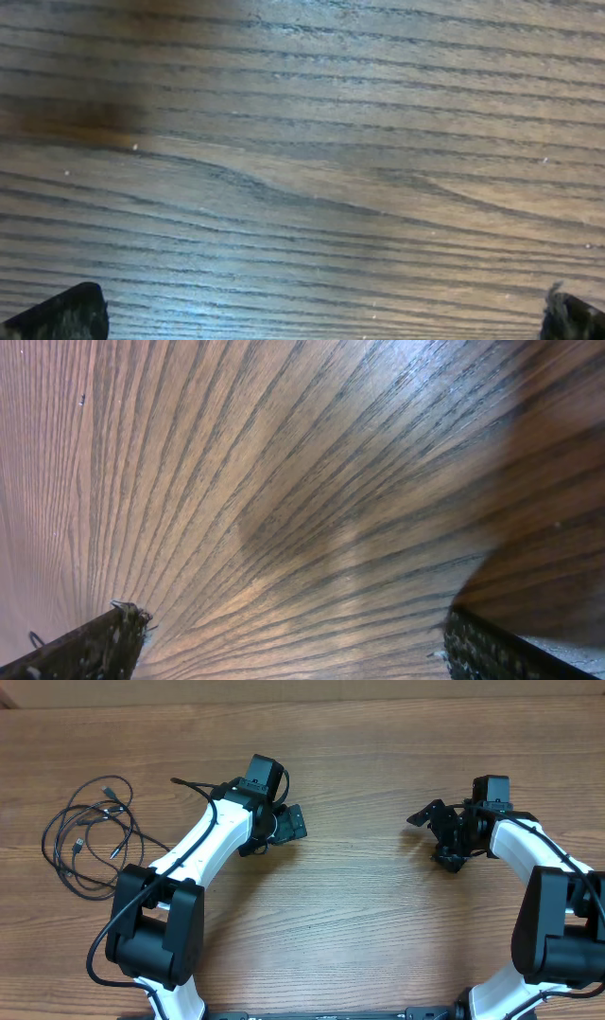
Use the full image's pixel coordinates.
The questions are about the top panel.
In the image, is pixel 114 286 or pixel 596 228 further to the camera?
pixel 596 228

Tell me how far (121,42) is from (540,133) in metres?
0.136

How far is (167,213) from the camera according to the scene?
0.137 metres

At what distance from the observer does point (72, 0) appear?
114mm

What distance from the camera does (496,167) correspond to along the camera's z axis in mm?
153

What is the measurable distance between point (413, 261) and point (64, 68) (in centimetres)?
12.4

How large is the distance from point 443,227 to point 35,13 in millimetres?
138

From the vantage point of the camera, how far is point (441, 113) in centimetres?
14.3

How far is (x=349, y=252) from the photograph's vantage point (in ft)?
0.502

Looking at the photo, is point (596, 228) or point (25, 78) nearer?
point (25, 78)

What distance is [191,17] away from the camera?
12.0 cm

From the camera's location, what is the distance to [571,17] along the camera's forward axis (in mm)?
140

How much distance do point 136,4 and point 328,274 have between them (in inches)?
3.98

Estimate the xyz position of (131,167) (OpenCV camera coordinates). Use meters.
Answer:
(-0.049, -0.001, 0.131)

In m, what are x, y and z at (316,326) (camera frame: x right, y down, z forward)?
(0.005, 0.055, 0.161)

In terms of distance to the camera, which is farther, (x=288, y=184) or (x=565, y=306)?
(x=288, y=184)

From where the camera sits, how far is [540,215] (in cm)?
16.3
